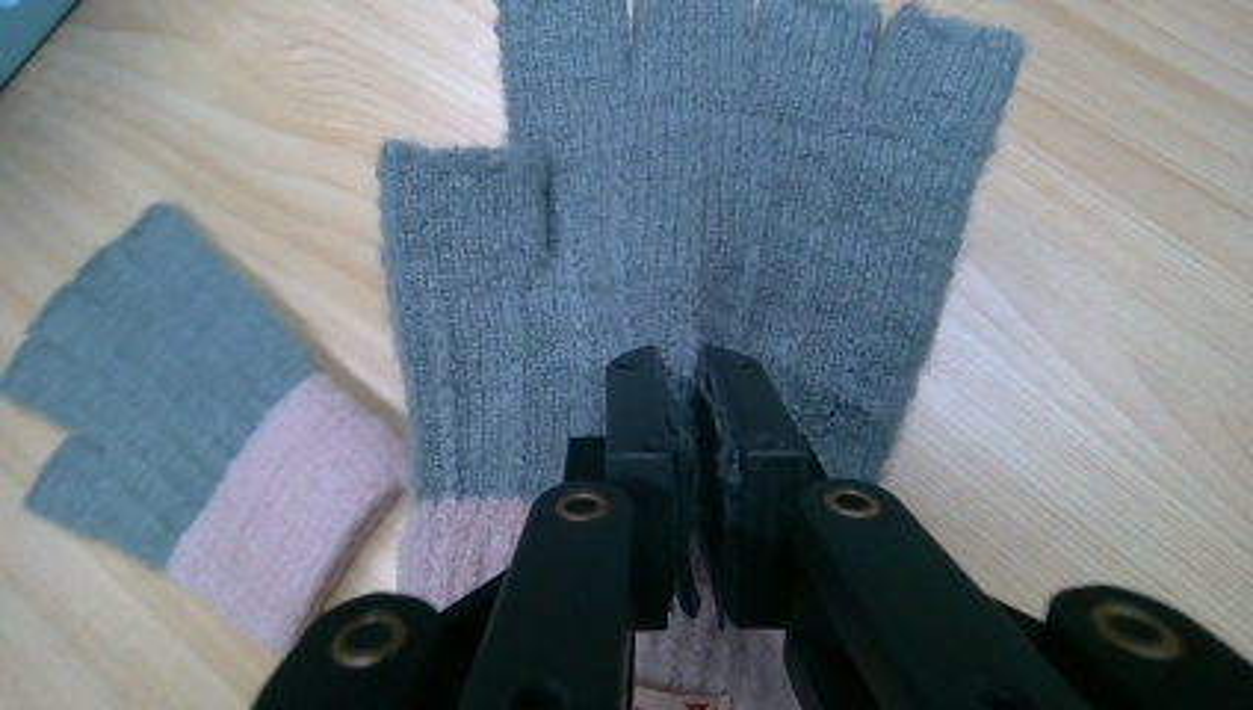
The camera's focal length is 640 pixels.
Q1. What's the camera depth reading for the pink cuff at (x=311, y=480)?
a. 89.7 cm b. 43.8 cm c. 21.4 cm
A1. c

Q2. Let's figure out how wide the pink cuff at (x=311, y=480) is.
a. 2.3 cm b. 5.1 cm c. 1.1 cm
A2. b

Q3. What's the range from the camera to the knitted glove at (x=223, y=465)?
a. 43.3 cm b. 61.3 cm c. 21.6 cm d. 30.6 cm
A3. c

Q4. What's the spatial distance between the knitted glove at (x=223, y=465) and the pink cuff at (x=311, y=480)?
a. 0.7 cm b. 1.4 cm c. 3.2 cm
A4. c

